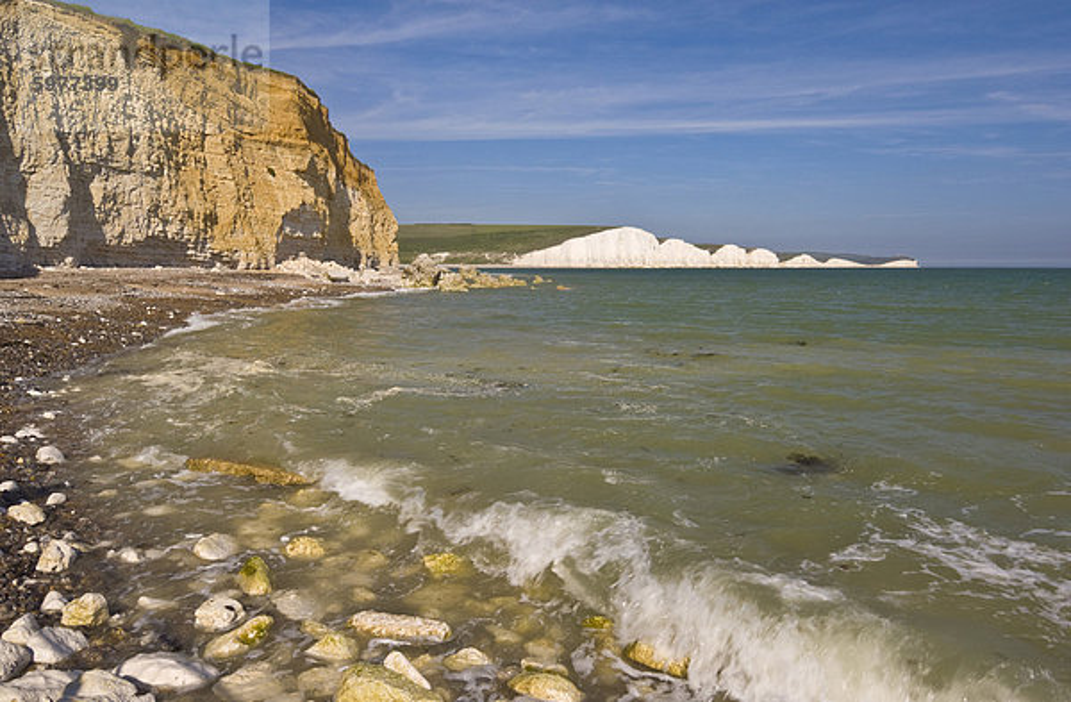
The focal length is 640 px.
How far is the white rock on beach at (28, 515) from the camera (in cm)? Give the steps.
Edge pixels: (8, 507), (45, 520)
Actual span ~ 29.8 cm
Span in the image = sqrt((45 - 8)**2 + (520 - 507)**2) = 39 px
Depth = focal length * actual span / span in the image = 640 * 29.8 / 39 = 489.0 cm
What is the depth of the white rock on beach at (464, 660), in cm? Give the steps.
Edge pixels: (443, 662), (491, 659)
Actual span ~ 26.4 cm
Span in the image = sqrt((491 - 443)**2 + (662 - 659)**2) = 48 px
Depth = focal length * actual span / span in the image = 640 * 26.4 / 48 = 352.0 cm
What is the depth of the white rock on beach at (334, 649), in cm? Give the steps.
Edge pixels: (304, 651), (358, 651)
Actual span ~ 29.4 cm
Span in the image = 358 - 304 = 54 px
Depth = focal length * actual span / span in the image = 640 * 29.4 / 54 = 348.4 cm
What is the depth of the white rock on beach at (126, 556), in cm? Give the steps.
Edge pixels: (107, 553), (145, 557)
Actual span ~ 26.3 cm
Span in the image = sqrt((145 - 107)**2 + (557 - 553)**2) = 38 px
Depth = focal length * actual span / span in the image = 640 * 26.3 / 38 = 442.9 cm
